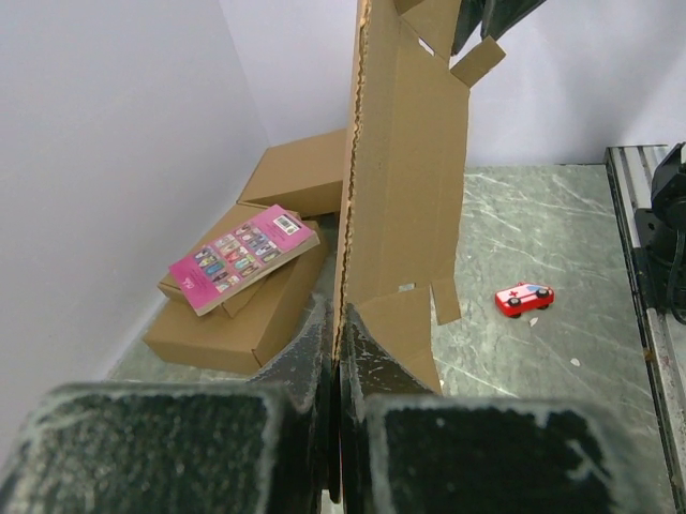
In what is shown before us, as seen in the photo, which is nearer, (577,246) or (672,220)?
(672,220)

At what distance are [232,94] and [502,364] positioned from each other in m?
0.73

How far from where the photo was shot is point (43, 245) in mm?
544

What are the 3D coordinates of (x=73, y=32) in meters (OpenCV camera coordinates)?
(-0.360, -0.305, 0.556)

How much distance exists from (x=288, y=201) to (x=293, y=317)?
20.9 cm

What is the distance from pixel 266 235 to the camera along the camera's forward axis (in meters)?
0.64

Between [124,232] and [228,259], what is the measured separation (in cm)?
18.9

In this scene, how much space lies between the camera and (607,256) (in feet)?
1.96

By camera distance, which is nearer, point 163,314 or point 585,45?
point 163,314

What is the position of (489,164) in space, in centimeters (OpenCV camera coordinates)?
(30.6, -19.9, 87.1)

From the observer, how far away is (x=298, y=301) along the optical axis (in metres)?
0.64

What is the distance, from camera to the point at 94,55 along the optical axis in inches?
23.05

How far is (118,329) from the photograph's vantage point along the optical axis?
0.66 metres

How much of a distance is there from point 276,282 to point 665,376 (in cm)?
49.0

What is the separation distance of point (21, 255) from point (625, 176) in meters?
0.92

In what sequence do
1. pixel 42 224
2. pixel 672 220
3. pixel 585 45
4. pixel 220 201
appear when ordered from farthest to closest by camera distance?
pixel 220 201, pixel 585 45, pixel 42 224, pixel 672 220

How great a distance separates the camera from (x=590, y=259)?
0.60 m

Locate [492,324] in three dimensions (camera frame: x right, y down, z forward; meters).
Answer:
(0.200, 0.087, 0.556)

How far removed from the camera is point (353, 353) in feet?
0.32

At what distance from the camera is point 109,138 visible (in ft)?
2.03

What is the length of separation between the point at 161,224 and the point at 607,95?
80.4 centimetres

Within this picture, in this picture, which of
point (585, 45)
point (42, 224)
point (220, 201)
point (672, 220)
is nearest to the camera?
point (672, 220)
